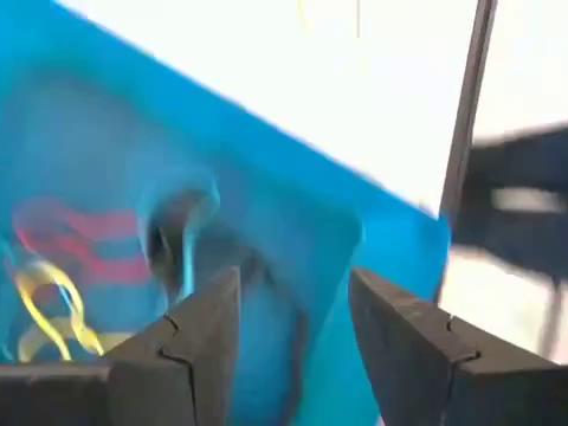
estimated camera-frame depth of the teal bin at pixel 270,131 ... 19 centimeters.
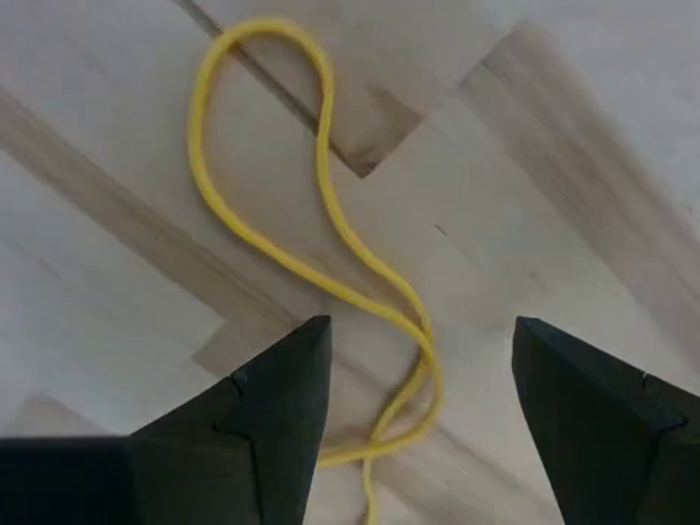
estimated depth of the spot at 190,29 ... 9 centimeters.
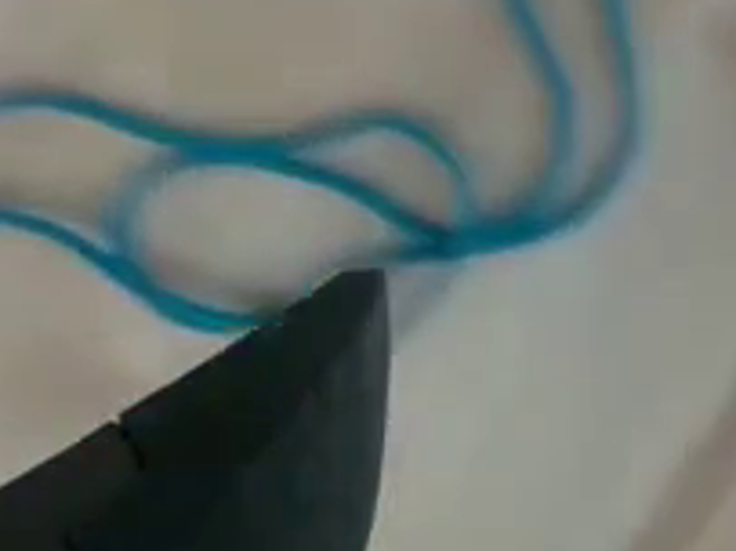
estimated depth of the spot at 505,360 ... 20 centimeters.
